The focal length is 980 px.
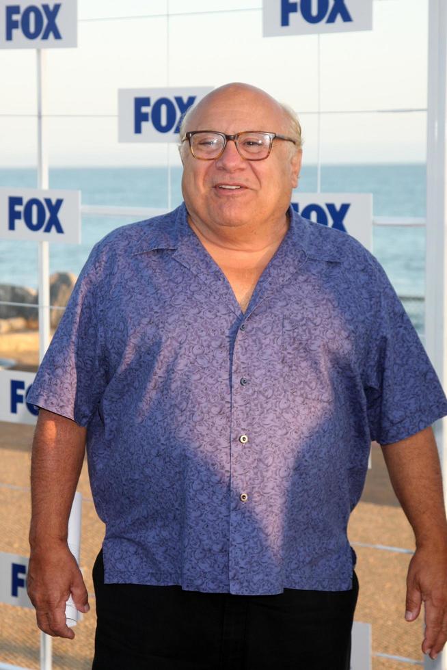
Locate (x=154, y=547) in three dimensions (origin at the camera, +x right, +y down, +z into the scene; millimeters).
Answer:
(-123, 380, 1761)

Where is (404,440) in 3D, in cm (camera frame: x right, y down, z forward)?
(34, 20, 183)

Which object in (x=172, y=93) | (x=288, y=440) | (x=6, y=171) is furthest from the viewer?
(x=6, y=171)

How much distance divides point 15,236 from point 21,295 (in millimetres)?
19418

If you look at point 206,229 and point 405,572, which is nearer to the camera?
point 206,229

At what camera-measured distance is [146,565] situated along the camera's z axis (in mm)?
1773

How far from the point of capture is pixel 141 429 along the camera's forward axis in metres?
1.74

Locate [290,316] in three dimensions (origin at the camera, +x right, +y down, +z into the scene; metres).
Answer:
(0.12, -0.03, 1.73)

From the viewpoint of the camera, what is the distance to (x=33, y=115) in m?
2.69

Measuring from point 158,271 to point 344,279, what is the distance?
336 mm

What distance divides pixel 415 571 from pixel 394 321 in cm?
46

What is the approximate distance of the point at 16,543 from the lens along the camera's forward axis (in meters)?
5.12

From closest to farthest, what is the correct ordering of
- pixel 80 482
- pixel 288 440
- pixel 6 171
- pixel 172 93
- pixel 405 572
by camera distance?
1. pixel 288 440
2. pixel 172 93
3. pixel 405 572
4. pixel 80 482
5. pixel 6 171

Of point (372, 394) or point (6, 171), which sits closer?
point (372, 394)

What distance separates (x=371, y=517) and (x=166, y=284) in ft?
16.4

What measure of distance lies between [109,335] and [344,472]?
0.50 metres

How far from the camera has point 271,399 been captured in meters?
1.70

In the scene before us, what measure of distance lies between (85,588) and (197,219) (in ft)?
2.38

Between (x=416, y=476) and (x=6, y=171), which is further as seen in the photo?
(x=6, y=171)

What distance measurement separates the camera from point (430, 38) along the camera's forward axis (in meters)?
2.22

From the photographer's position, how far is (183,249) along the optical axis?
5.81ft

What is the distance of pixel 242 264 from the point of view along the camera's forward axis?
1.79 metres

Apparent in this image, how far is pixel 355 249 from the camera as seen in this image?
1.82 metres
